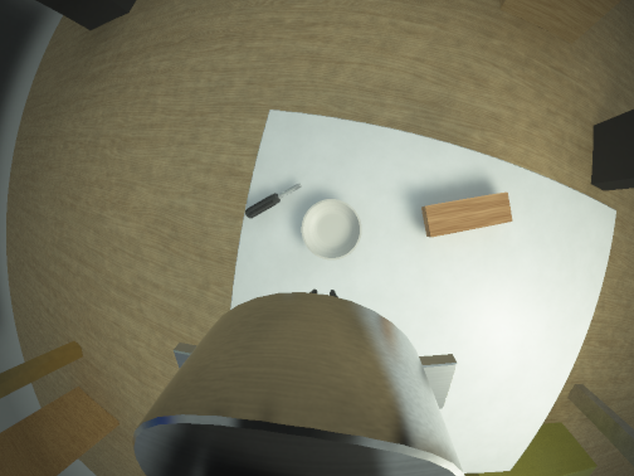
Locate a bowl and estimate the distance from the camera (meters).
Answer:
[331,229], 0.428 meters

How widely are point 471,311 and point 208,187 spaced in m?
1.195

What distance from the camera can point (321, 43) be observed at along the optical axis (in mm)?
1075

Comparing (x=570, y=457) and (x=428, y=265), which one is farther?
(x=570, y=457)

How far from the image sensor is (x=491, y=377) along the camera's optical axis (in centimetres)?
38.9

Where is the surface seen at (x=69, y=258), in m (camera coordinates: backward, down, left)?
(-1.550, 0.143, 1.969)

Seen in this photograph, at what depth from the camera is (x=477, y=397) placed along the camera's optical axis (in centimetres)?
39.6

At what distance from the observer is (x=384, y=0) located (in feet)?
3.260

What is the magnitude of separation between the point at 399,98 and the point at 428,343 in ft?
3.279

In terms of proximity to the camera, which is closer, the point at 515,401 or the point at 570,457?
the point at 515,401

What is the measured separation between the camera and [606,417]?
0.548 metres

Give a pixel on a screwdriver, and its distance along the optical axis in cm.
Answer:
(268, 202), 43.2 cm

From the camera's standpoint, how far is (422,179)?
39.8 cm

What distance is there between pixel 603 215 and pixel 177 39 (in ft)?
6.807

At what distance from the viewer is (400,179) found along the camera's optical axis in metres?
0.405

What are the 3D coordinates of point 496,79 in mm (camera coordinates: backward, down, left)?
(-919, -744, -798)

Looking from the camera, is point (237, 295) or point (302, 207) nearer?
point (302, 207)

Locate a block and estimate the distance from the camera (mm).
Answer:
(467, 214), 356 mm

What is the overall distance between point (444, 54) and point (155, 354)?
2247mm

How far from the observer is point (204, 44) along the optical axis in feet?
3.943
